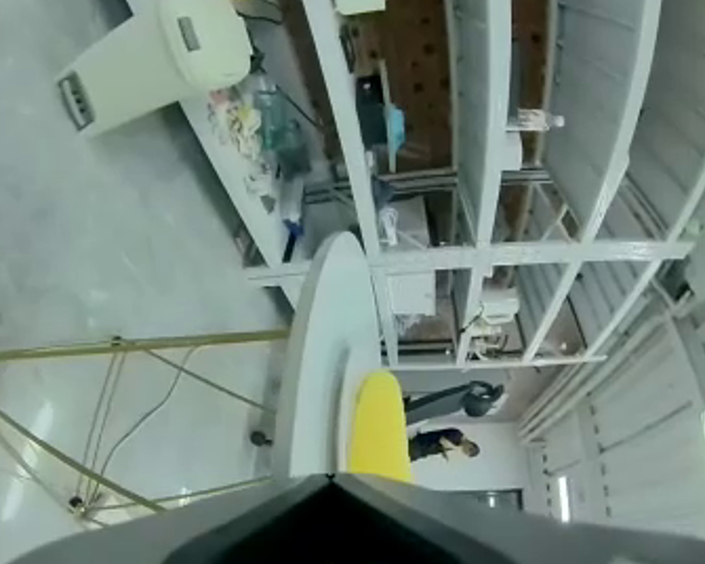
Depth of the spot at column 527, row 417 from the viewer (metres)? 3.756 m, roughly.
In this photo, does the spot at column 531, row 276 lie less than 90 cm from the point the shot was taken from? No
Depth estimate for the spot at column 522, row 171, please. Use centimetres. Approximately 145.0 cm.
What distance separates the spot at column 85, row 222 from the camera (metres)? The camera is 0.588 m from the spot at column 85, row 222.
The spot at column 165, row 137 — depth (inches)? Somewhere near 34.0 in.
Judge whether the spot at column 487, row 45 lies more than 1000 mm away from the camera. No
